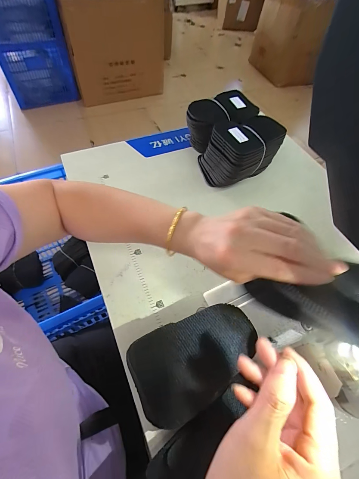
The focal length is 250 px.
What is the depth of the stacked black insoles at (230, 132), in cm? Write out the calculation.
Opposite edges: (197, 161), (286, 129)
Actual span: about 20.5 cm
Span in the image = sqrt((286 - 197)^2 + (161 - 129)^2) = 95 px
Depth = focal length * actual span / span in the image = 250 * 20.5 / 95 = 53.9 cm
